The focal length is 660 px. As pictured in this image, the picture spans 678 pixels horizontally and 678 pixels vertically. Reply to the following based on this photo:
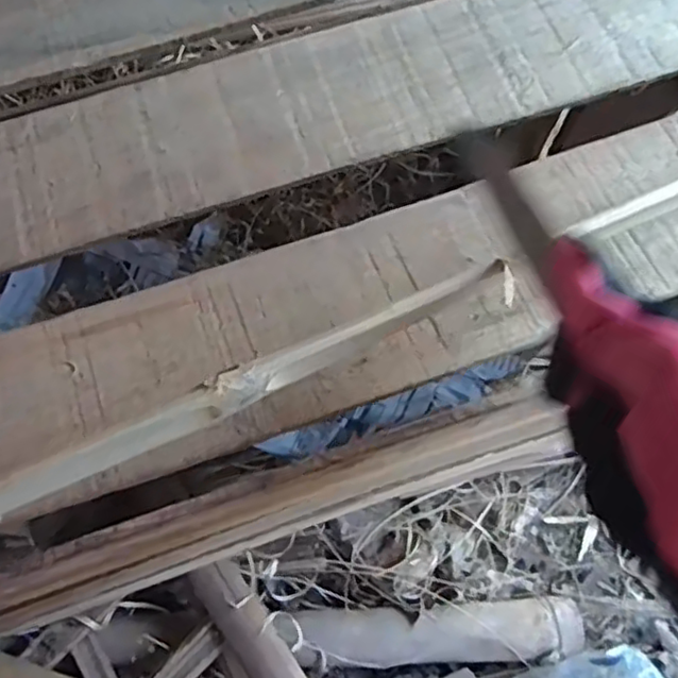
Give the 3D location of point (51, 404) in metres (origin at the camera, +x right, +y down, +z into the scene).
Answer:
(-0.137, 0.030, 0.300)

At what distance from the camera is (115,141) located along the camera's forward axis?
0.351m

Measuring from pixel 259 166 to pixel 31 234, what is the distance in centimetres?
12.5

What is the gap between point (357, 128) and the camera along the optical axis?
0.359m

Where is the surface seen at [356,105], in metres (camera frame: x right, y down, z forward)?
(0.008, -0.130, 0.364)

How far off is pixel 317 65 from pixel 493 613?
539 mm

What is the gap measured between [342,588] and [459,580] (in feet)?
0.388

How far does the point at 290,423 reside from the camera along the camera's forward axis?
30.3cm

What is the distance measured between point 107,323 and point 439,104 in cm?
21.5

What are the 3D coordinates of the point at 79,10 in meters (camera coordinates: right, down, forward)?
(-0.160, -0.201, 0.383)

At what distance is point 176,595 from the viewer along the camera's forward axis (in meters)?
0.666

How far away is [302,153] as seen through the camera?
0.352m

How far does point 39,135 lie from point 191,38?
0.345 ft

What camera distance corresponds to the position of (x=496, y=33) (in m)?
0.385

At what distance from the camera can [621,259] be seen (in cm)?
34.1

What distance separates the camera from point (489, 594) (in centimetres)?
68.7

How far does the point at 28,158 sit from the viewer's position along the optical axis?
0.344 m

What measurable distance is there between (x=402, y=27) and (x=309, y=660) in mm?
551
